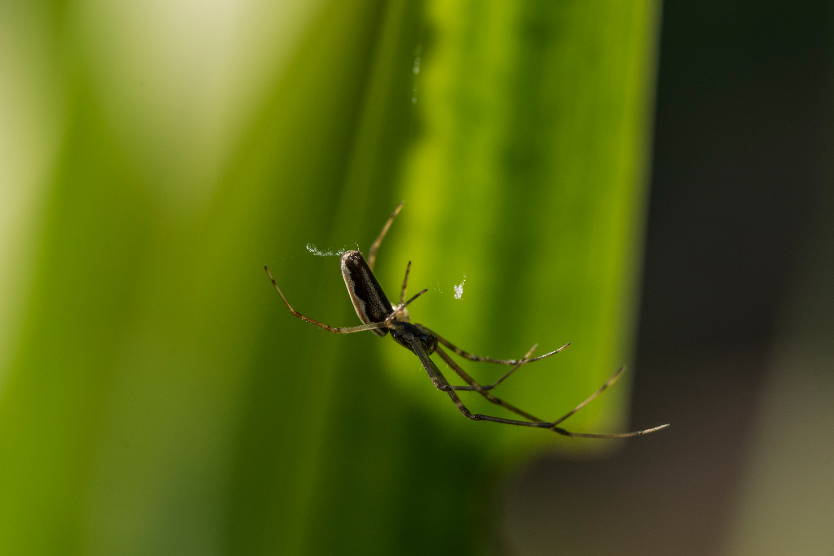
Length of the spider at (430, 343) (longest side)?
Answer: 2.5 centimetres
From this vantage point, how far off is the spider at (430, 343)?
[A] 2.6 centimetres [B] 1.3 centimetres [C] 5.3 centimetres
Answer: [C] 5.3 centimetres
